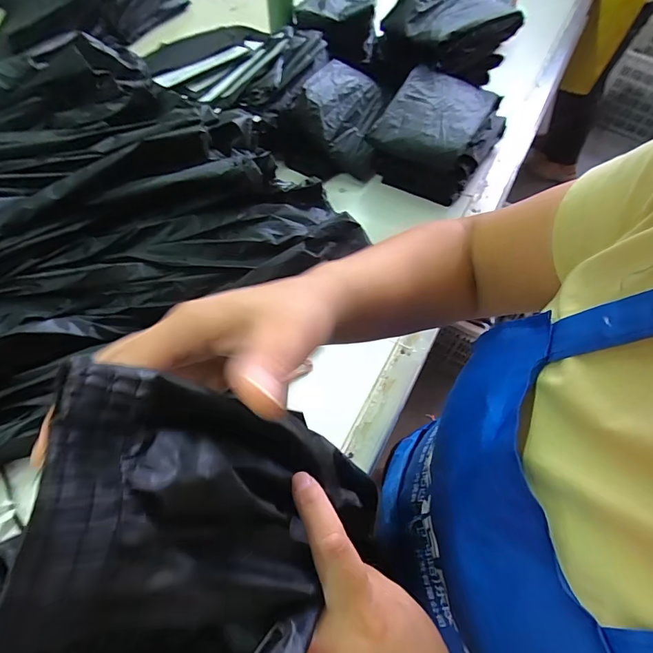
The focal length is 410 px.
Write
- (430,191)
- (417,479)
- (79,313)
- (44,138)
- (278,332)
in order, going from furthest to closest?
(430,191)
(44,138)
(79,313)
(417,479)
(278,332)

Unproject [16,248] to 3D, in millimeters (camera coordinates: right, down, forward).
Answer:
(-454, -115, 601)

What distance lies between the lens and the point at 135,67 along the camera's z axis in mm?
930

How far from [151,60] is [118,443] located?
1.33 metres

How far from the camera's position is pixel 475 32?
36.69 inches

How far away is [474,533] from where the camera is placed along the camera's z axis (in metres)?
0.24

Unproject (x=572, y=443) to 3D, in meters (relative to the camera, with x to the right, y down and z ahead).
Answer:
(0.129, 0.061, 0.214)

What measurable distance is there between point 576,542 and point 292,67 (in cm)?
102.2

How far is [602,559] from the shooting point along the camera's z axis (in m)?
0.19

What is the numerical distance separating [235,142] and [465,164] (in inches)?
17.62

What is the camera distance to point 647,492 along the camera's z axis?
18.5 centimetres

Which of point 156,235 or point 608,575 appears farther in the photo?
point 156,235

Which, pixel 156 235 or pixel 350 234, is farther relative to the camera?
pixel 350 234

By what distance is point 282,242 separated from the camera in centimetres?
68.6

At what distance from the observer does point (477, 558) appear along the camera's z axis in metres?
0.24

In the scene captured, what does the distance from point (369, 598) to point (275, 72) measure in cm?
97.1

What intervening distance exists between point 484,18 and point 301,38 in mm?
422

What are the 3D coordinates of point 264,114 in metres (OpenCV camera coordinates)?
(-0.131, -0.444, 0.859)

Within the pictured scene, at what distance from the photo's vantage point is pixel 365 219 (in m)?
0.84

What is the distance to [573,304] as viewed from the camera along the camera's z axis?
0.25m

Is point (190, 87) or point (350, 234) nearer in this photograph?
point (350, 234)

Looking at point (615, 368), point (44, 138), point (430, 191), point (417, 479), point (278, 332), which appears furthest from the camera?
point (430, 191)

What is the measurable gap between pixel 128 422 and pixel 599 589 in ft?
0.72
